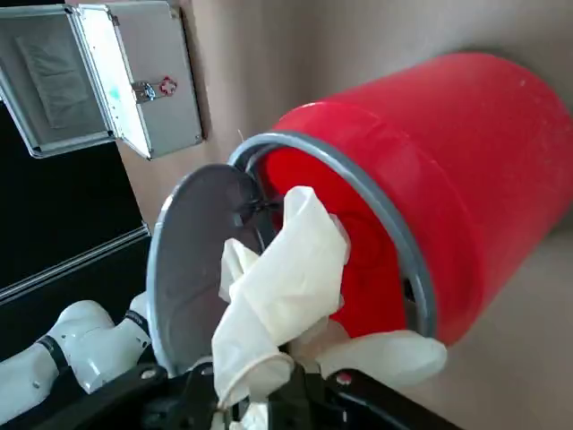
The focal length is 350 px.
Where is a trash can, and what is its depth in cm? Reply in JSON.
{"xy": [440, 160], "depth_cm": 16.7}
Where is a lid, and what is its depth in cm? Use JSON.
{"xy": [206, 210], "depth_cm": 19.4}
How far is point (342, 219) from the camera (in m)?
0.208
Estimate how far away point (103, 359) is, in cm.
74.0
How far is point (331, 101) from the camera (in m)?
0.196
